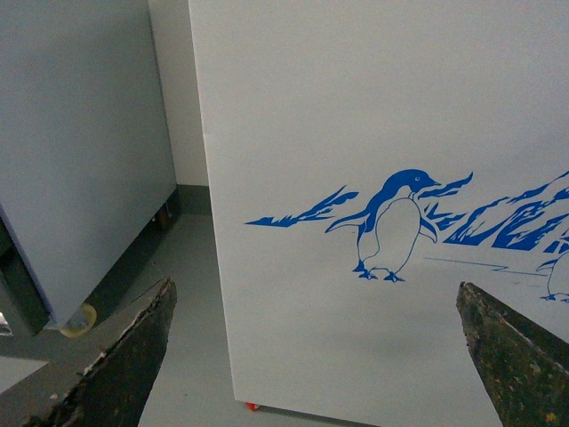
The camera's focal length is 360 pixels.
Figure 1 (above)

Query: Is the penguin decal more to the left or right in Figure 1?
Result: Right
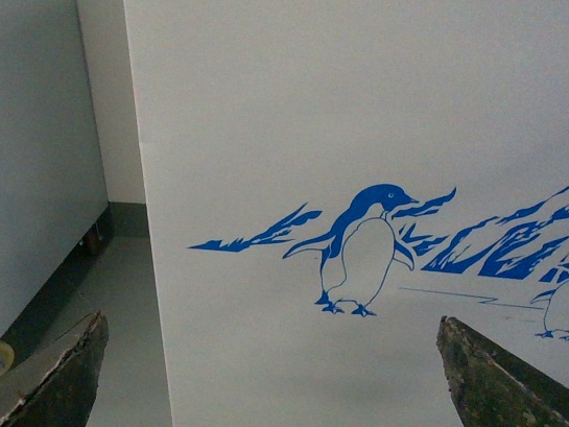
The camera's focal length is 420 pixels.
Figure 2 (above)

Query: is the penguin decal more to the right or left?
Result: Right
